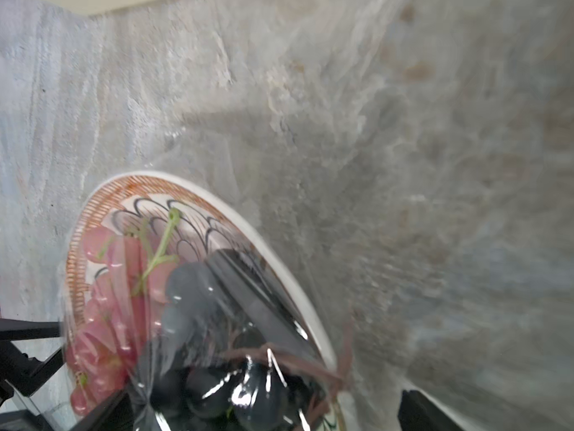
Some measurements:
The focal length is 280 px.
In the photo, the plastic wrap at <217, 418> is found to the left of the gripper.
